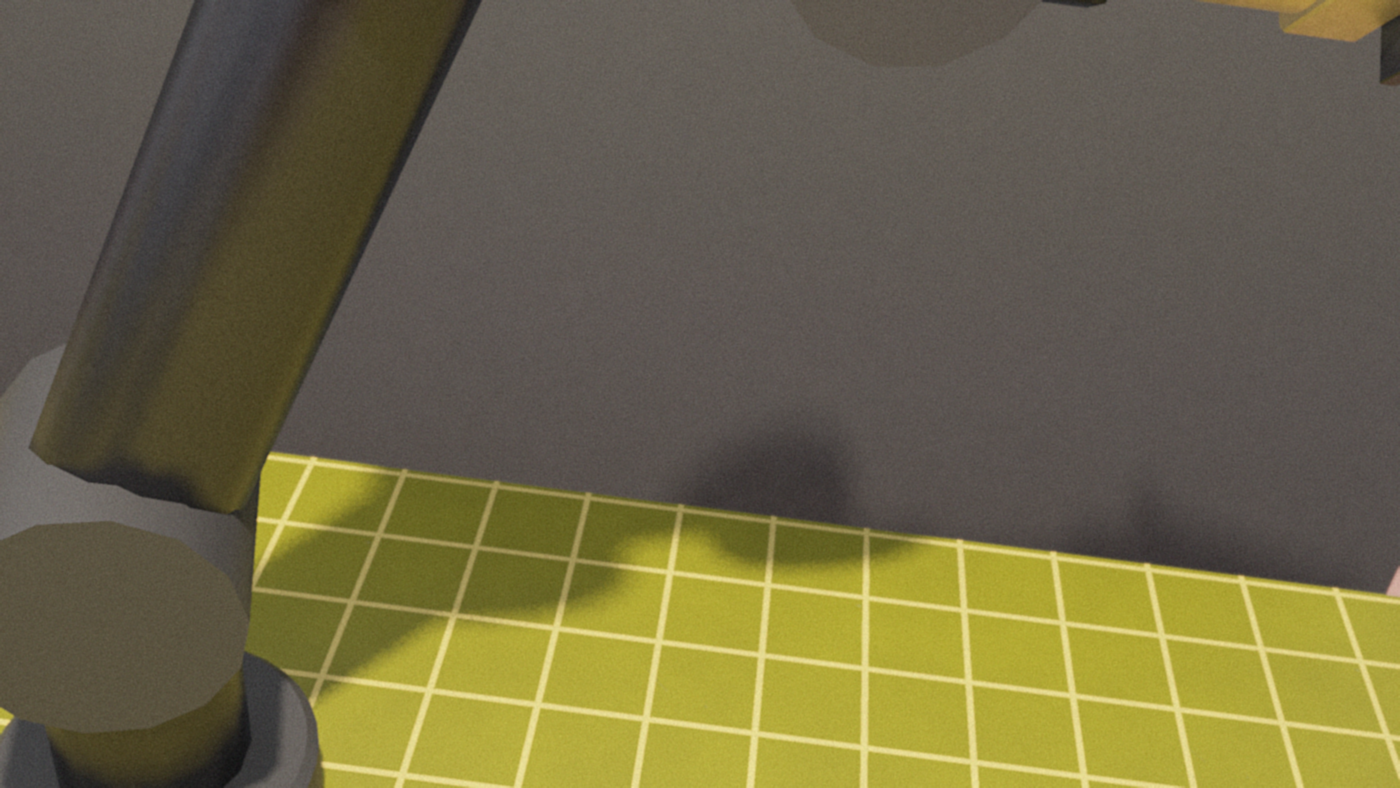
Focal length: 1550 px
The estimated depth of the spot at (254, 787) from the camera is 55.4 cm.
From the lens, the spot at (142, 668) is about 47.7 cm away.
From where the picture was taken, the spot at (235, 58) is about 39.1 cm away.
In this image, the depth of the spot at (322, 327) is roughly 45.5 cm.
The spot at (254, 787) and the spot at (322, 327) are 19.4 cm apart.
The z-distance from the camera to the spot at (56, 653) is 46.8 cm.
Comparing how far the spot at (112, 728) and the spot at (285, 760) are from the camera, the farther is the spot at (285, 760).
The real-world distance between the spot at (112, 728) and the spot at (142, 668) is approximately 2.8 cm.
